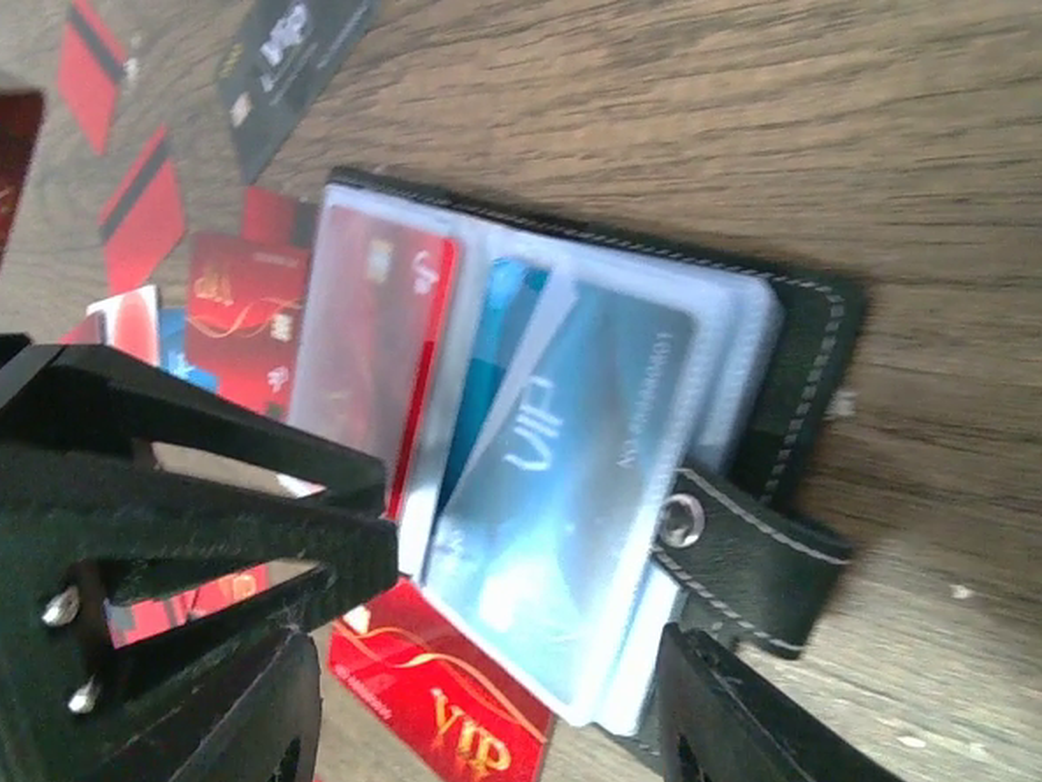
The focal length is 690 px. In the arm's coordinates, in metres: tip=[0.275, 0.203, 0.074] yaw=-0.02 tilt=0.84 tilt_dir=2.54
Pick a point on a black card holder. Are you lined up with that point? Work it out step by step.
Black card holder: pixel (758, 566)
Going straight down, the gripper lands at: (654, 602)
Gap right in the picture ≈ 0.022 m
Gap up in the picture ≈ 0.011 m
Picture right, in the arm's axes = (cos(yaw), sin(yaw)) = (cos(-0.02), sin(-0.02)) = (1.000, -0.020)
Picture up, in the arm's axes = (-sin(yaw), cos(yaw)) = (0.020, 1.000)
Move = gap right × picture right + gap up × picture up = 0.022 × (1.000, -0.020) + 0.011 × (0.020, 1.000) = (0.022, 0.011) m
New position = tip + move = (0.275, 0.203) + (0.022, 0.011) = (0.297, 0.214) m
Distance to move = √(0.022² + 0.011²) = 0.025 m
Lined up (within 0.02 m)? 0.025 ≥ 0.02, so no
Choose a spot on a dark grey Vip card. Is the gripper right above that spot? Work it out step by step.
Dark grey Vip card: pixel (290, 48)
Going straight down, the gripper lands at: (654, 602)
Gap right in the picture ≈ -0.138 m
Gap up in the picture ≈ 0.157 m
Picture right, in the arm's axes = (cos(yaw), sin(yaw)) = (cos(-0.02), sin(-0.02)) = (1.000, -0.020)
Picture up, in the arm's axes = (-sin(yaw), cos(yaw)) = (0.020, 1.000)
Move = gap right × picture right + gap up × picture up = -0.138 × (1.000, -0.020) + 0.157 × (0.020, 1.000) = (-0.135, 0.160) m
New position = tip + move = (0.275, 0.203) + (-0.135, 0.160) = (0.140, 0.363) m
Distance to move = √((-0.135)² + 0.160²) = 0.209 m
Lined up (within 0.02 m)? 0.209 ≥ 0.02, so no
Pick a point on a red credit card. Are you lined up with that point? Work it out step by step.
Red credit card: pixel (246, 285)
Going straight down, the gripper lands at: (654, 602)
Gap right in the picture ≈ -0.171 m
Gap up in the picture ≈ 0.083 m
Picture right, in the arm's axes = (cos(yaw), sin(yaw)) = (cos(-0.02), sin(-0.02)) = (1.000, -0.020)
Picture up, in the arm's axes = (-sin(yaw), cos(yaw)) = (0.020, 1.000)
Move = gap right × picture right + gap up × picture up = -0.171 × (1.000, -0.020) + 0.083 × (0.020, 1.000) = (-0.169, 0.086) m
New position = tip + move = (0.275, 0.203) + (-0.169, 0.086) = (0.106, 0.289) m
Distance to move = √((-0.169)² + 0.086²) = 0.190 m
Lined up (within 0.02 m)? 0.190 ≥ 0.02, so no
